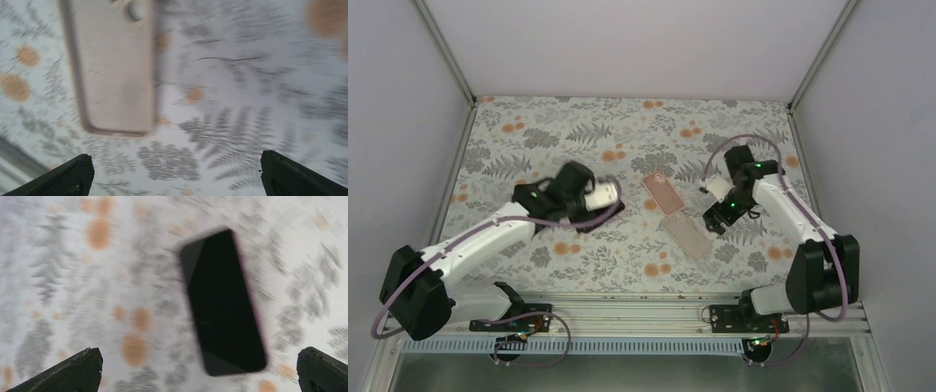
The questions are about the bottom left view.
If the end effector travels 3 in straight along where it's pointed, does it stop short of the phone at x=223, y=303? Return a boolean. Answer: true
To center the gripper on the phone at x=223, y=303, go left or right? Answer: right
